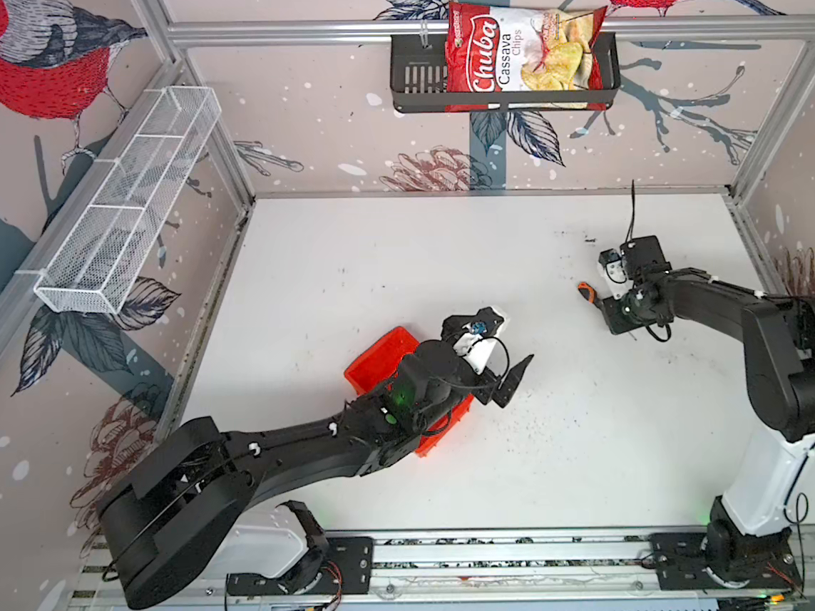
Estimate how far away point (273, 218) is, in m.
1.226
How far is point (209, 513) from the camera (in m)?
0.420
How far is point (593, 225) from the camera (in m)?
1.182
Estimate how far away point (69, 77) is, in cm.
75.0
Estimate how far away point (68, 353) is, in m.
0.739
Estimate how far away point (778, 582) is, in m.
0.727
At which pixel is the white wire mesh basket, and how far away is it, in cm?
(92, 271), 70.7 cm
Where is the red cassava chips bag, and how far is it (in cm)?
(491, 48), 89.2 cm
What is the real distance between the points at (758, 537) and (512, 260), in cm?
62.4
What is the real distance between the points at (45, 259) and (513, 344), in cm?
72.1
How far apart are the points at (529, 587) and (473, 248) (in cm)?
62.7
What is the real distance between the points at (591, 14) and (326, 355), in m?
0.764
